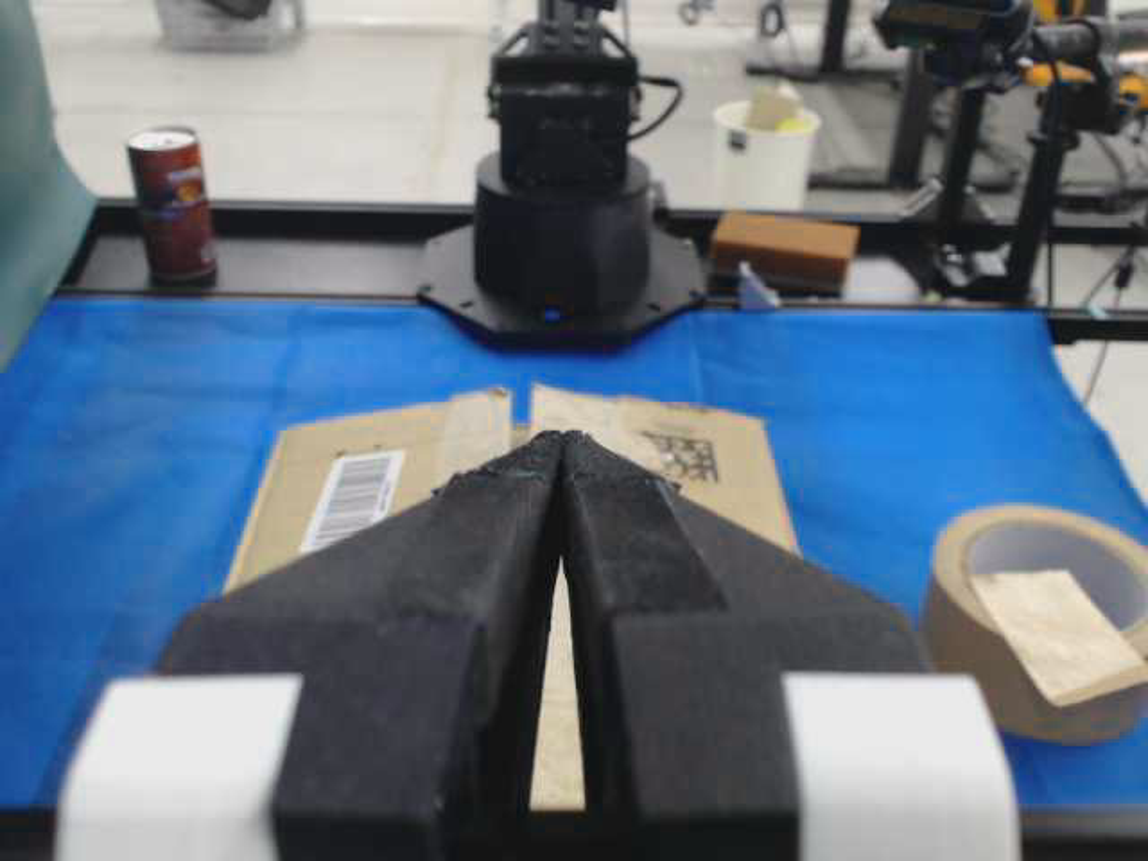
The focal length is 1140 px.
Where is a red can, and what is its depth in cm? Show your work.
Position in the image: (173, 201)
Endpoints: (139, 215), (208, 204)
Apparent size = √((208 - 139)² + (215 - 204)²) = 70 px
Real size ≈ 5.3 cm
Depth = focal length · real size / apparent size = 1140 · 5.3 / 70 = 86.3 cm
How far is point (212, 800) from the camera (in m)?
0.061
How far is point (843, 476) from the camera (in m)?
0.645
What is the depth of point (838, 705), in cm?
6.7
